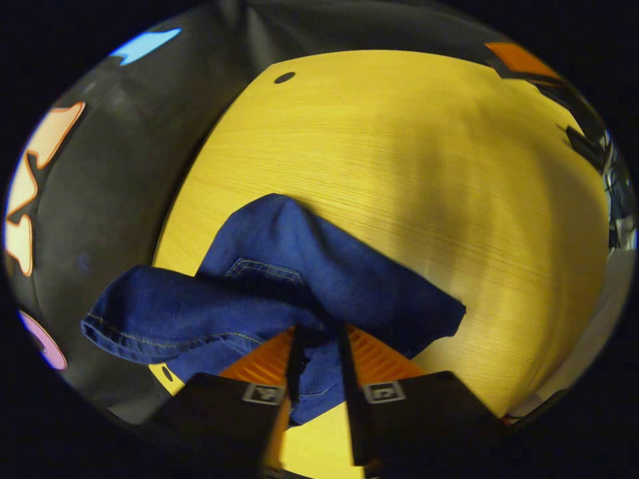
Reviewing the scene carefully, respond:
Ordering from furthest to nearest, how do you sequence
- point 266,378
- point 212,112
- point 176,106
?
1. point 212,112
2. point 176,106
3. point 266,378

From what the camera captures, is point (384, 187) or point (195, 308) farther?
point (384, 187)

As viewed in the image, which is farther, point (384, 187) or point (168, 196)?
point (168, 196)

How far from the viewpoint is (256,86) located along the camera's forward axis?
0.391m

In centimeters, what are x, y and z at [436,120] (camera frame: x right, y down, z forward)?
(14.2, -16.4, 19.1)

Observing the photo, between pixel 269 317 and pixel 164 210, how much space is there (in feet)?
1.407

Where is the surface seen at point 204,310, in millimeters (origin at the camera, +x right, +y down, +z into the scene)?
(-84, 58, 131)

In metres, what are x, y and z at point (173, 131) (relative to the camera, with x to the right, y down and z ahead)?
(-0.332, -0.282, 0.339)

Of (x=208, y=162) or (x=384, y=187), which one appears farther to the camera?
(x=208, y=162)

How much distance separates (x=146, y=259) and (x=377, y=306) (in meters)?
0.515

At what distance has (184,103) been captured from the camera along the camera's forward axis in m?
0.320

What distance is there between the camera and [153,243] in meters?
0.388

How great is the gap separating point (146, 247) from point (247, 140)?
35.1cm

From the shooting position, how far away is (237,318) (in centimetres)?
13.8

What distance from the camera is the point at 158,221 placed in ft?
1.252

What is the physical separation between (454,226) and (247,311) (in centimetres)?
19.1

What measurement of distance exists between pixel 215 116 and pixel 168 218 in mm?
304

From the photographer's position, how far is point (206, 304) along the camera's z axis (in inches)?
5.23

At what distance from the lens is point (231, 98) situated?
39.8cm

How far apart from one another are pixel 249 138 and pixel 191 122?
209 millimetres

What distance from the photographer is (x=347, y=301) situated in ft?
0.481

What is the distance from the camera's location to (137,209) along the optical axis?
321mm

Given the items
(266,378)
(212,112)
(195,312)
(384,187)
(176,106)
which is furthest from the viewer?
(212,112)
